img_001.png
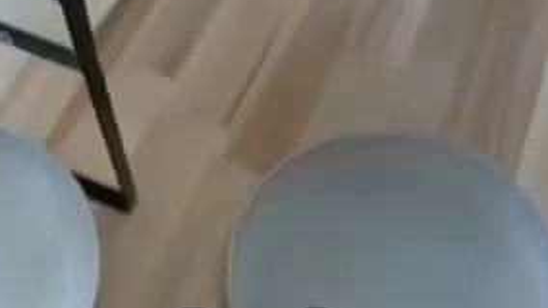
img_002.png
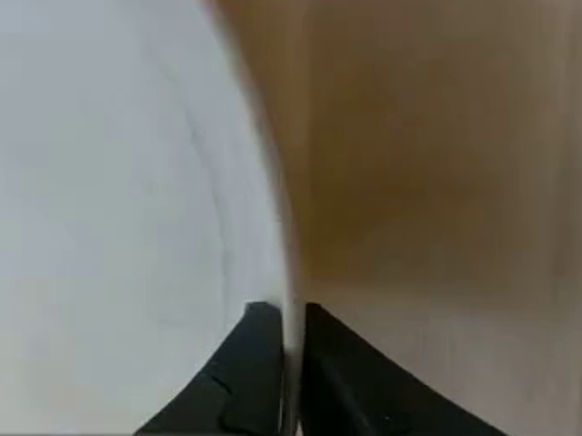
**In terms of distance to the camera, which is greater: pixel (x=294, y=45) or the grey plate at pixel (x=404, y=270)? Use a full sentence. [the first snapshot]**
Of pixel (x=294, y=45) and the grey plate at pixel (x=404, y=270), the more distant from the viewpoint is pixel (x=294, y=45).

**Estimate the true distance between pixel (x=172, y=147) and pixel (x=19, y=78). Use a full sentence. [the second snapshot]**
The 3D distance between pixel (x=172, y=147) and pixel (x=19, y=78) comes to 4.2 centimeters.

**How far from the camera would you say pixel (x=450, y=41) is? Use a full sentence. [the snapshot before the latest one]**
From the lens, pixel (x=450, y=41) is about 46.4 centimeters away.

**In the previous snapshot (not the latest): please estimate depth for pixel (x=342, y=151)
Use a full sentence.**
Pixel (x=342, y=151) lies at roughly 38.8 centimeters from the camera.

